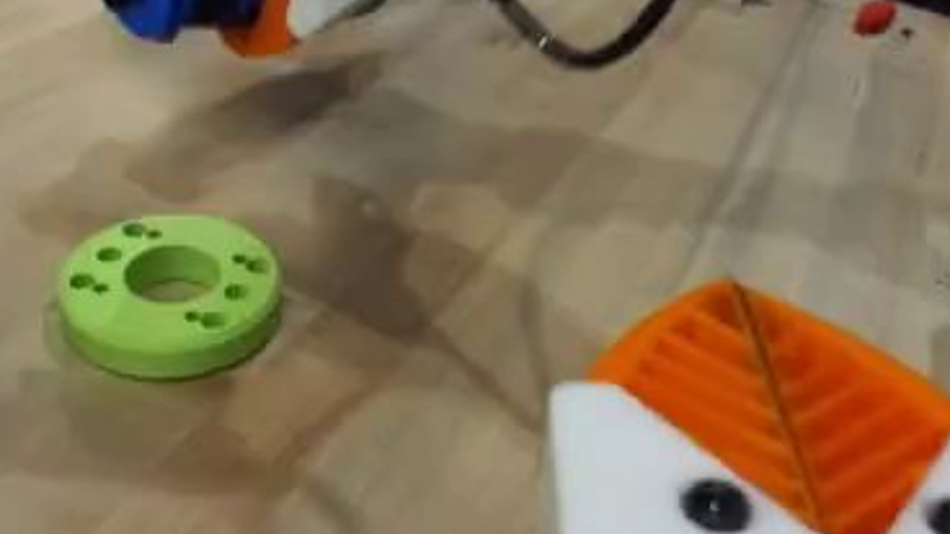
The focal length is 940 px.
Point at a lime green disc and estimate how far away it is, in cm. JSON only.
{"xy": [166, 287], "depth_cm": 40.9}
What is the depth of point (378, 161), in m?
0.526
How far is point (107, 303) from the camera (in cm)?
37.1
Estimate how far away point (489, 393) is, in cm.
39.6
